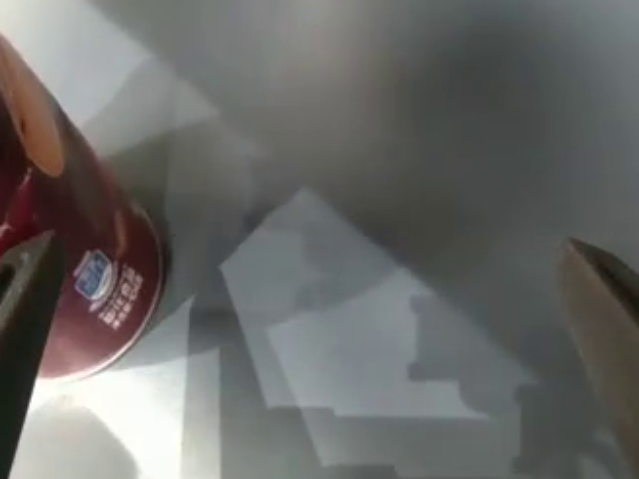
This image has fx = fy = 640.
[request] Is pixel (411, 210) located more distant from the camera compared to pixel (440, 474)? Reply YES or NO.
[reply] YES
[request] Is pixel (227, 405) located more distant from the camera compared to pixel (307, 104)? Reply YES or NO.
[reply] NO
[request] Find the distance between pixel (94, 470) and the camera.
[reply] Around 185 mm
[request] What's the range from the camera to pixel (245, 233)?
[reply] Around 211 mm
